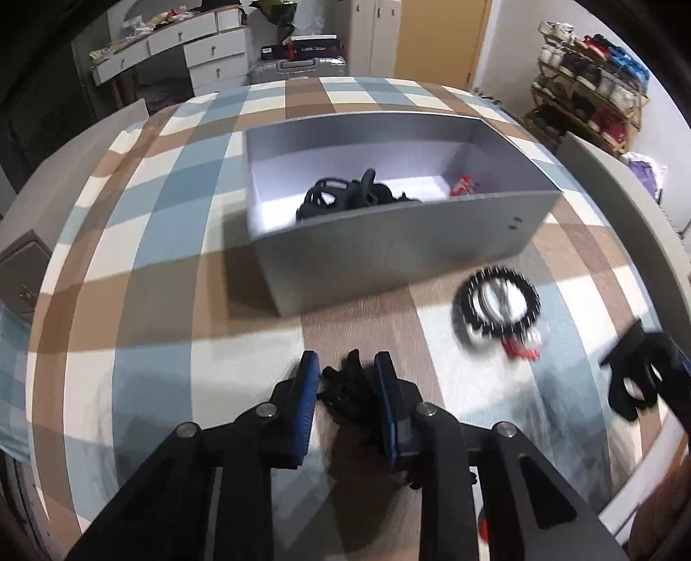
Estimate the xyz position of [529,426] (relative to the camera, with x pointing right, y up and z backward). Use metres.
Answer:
(0.103, -0.074, -0.110)

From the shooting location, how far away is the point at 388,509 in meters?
0.092

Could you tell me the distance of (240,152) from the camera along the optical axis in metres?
0.222

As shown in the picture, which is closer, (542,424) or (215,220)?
(542,424)

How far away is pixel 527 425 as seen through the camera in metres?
0.111

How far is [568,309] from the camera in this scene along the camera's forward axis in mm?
149

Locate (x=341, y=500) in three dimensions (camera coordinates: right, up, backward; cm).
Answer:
(-0.2, -9.4, -9.4)

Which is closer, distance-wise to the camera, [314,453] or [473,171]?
[314,453]

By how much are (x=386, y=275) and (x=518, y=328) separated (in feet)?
0.245

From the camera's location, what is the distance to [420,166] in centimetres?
19.2

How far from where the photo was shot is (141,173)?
0.213 meters

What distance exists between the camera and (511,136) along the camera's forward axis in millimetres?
297

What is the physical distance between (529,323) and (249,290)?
154 millimetres

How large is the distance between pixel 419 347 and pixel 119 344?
184mm

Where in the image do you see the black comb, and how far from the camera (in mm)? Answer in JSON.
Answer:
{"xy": [352, 391], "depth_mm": 111}

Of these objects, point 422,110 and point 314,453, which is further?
point 422,110

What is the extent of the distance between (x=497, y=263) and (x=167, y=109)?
0.555m

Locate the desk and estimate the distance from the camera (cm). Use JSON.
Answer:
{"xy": [151, 345], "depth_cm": 12.5}

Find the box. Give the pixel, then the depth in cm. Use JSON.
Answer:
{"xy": [389, 255], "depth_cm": 11.7}

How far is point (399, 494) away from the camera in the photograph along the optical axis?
0.096 m
